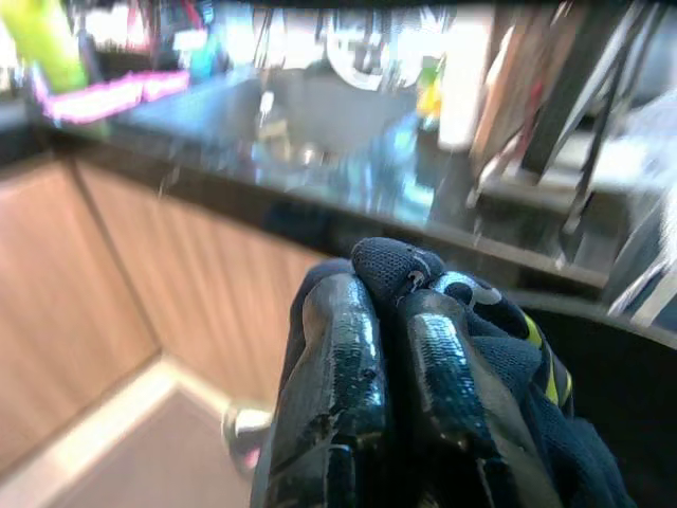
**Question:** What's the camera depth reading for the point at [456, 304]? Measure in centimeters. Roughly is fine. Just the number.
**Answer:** 8

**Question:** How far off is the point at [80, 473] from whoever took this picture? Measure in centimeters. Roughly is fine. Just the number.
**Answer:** 104

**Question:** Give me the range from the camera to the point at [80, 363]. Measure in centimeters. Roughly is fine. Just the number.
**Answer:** 108

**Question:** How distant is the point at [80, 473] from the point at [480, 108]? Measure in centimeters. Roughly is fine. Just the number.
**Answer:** 120

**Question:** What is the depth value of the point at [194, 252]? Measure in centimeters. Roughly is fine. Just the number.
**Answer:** 82

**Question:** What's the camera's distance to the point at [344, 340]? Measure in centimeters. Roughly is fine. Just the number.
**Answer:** 7

